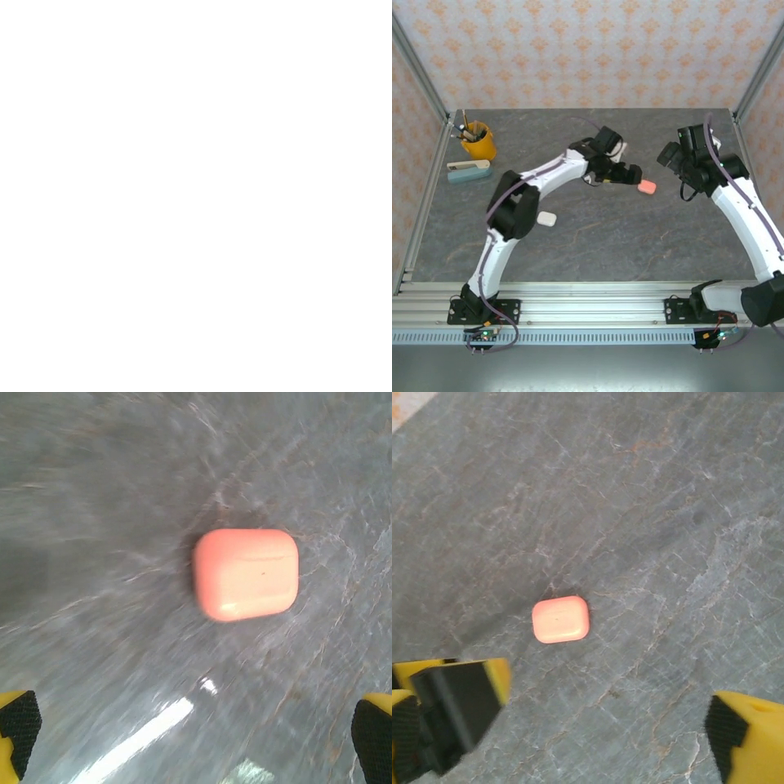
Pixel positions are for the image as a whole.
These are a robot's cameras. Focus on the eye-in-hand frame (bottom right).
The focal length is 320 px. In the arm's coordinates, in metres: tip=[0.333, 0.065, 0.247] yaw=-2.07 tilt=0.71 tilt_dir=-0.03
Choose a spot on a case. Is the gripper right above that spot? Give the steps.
Case: pixel (560, 620)
Going straight down, the gripper lands at: (649, 658)
Error right in the image ≈ -0.082 m
Error up in the image ≈ 0.038 m
Image right, in the arm's axes = (cos(yaw), sin(yaw)) = (cos(-2.07), sin(-2.07)) = (-0.479, -0.878)
Image up, in the arm's axes = (-sin(yaw), cos(yaw)) = (0.878, -0.479)
Move = error right · image right + error up · image up = -0.082 · (-0.479, -0.878) + 0.038 · (0.878, -0.479) = (0.073, 0.054) m
Target = tip + move = (0.333, 0.065) + (0.073, 0.054) = (0.406, 0.119) m
Length of the move = √(0.073² + 0.054²) = 0.091 m
Lined up (within 0.02 m)? 0.091 ≥ 0.02, so no
